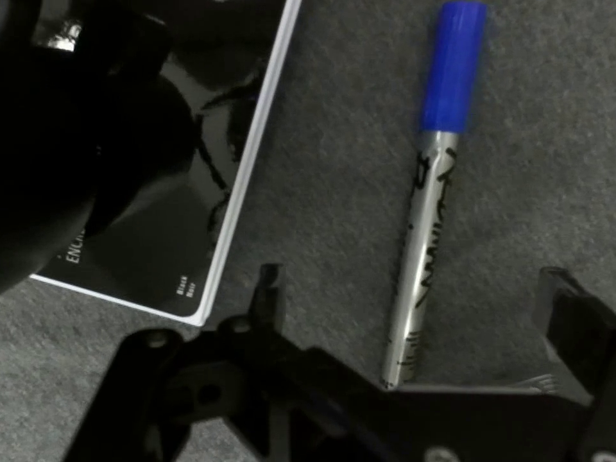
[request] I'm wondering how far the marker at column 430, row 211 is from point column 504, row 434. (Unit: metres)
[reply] 0.112 metres.
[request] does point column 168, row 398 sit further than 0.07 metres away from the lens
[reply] Yep.
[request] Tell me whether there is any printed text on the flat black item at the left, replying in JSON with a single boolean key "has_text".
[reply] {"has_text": true}
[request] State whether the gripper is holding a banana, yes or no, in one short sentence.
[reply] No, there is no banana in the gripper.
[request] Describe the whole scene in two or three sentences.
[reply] A silver marker with a blue cap and dark writing on its barrel lies on a grey, textured surface. To its left is a flat, glossy black item with a pale edge, partly covered by a dark, rounded shape. Dark gripper parts reach in along the bottom of the view.
